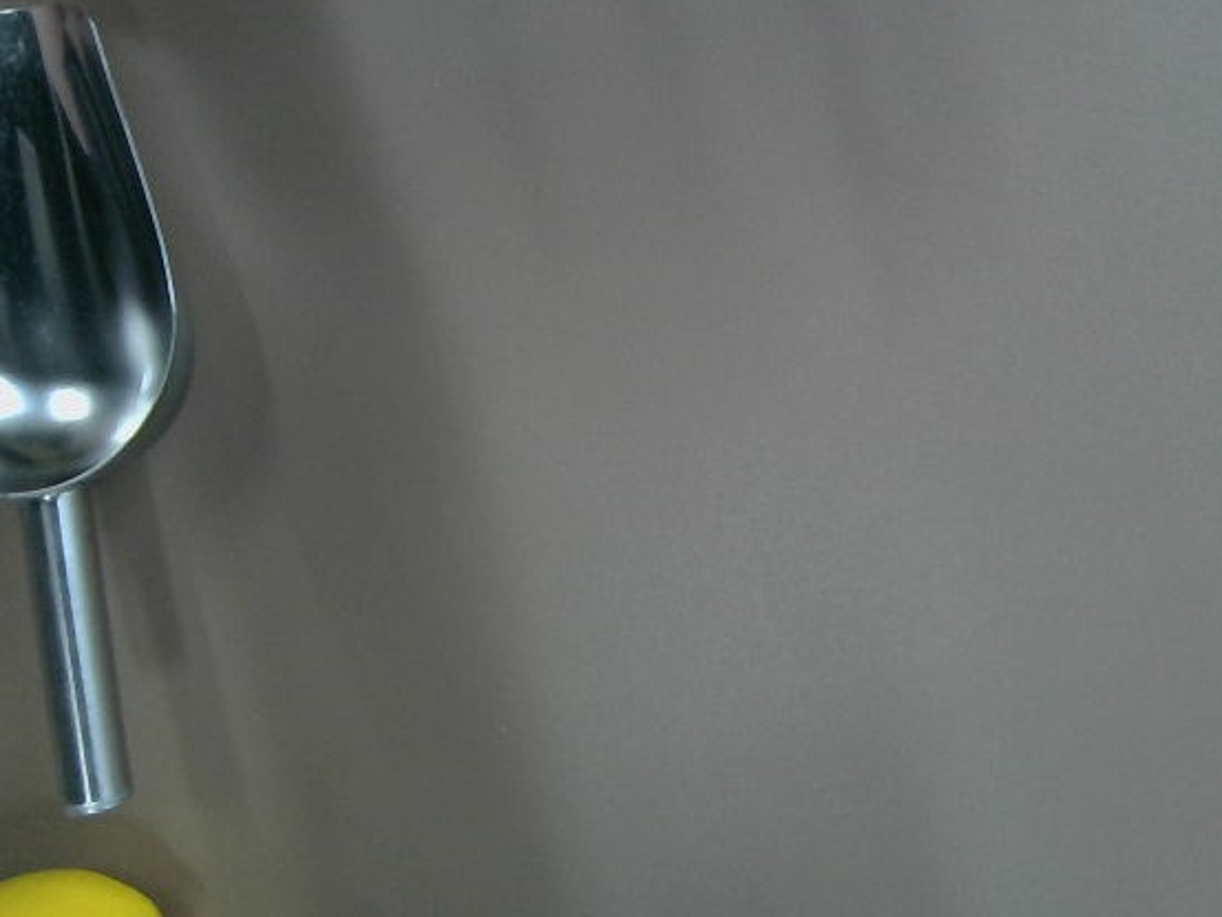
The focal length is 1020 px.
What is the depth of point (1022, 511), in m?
0.342
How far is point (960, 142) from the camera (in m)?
0.323
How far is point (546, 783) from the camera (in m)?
0.358
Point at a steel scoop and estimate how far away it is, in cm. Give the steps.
Position in the image: (91, 341)
Opposite edges: (92, 23), (92, 812)
Size in the image = 812 − 23 = 789 px
Physical size ≈ 23.3 cm
Distance = focal length × physical size ÷ size in the image = 1020 × 23.3 ÷ 789 = 30.1 cm
